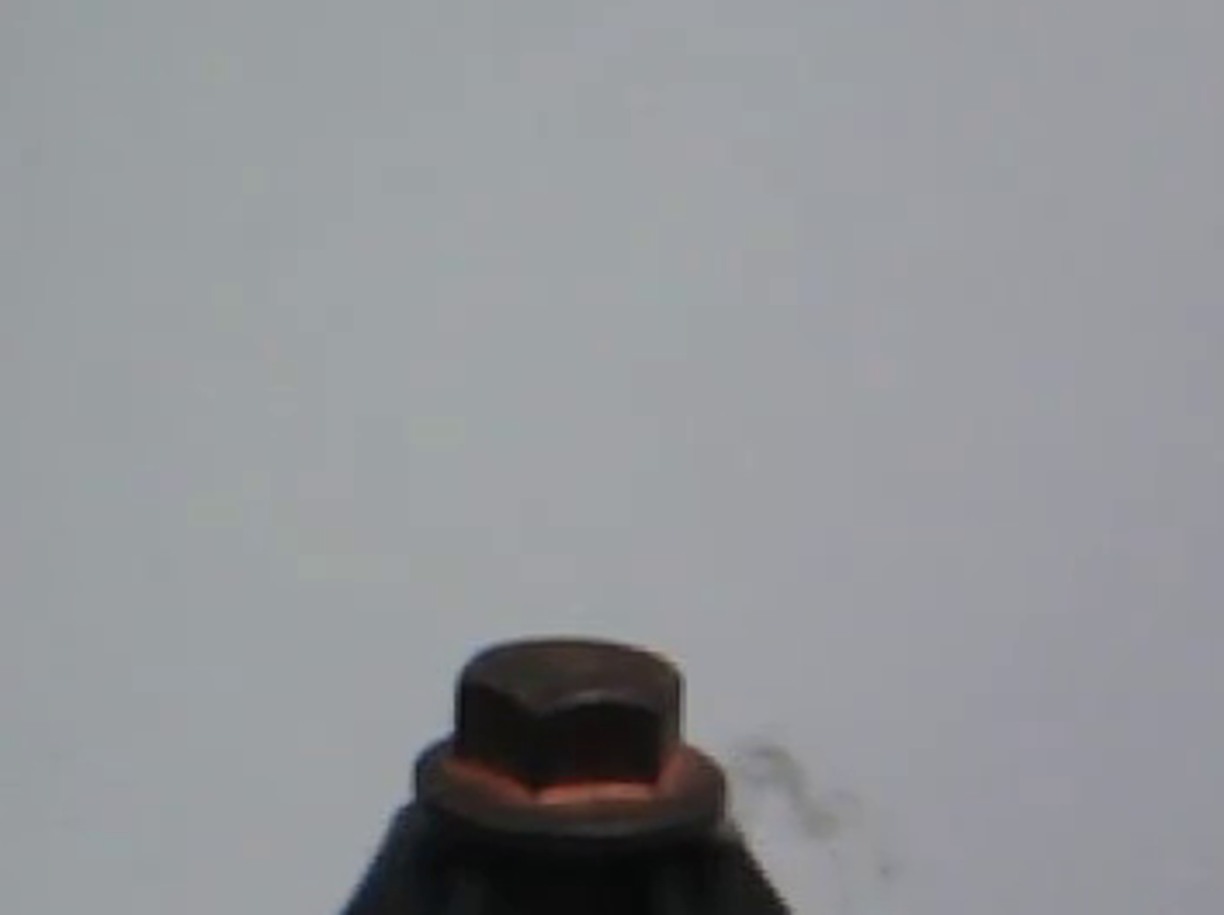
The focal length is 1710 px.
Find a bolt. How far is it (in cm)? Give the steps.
Location: (556, 708)
Edge pixels: (566, 639), (566, 788)
Size in the image = 788 - 639 = 149 px
Real size ≈ 1.0 cm
Depth = focal length × real size / size in the image = 1710 × 1.0 / 149 = 11.5 cm
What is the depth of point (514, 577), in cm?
63.8
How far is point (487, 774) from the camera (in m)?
0.110
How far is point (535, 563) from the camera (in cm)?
63.6
